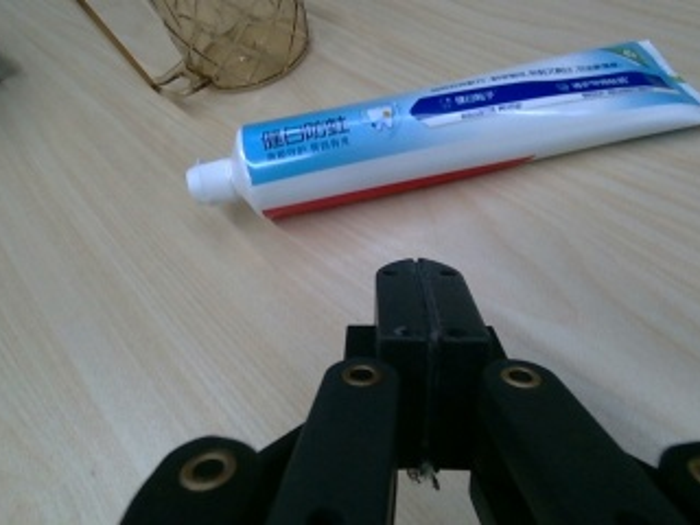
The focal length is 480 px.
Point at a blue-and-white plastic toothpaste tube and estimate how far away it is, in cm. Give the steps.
Location: (320, 158)
Edge pixels: (188, 187), (680, 80)
Apparent size = sqrt((680 - 188)^2 + (187 - 80)^2) = 504 px
Actual size: about 20.5 cm
Depth = focal length * actual size / apparent size = 480 * 20.5 / 504 = 19.5 cm
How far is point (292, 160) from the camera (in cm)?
17.8
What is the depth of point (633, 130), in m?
0.18
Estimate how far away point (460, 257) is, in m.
0.18
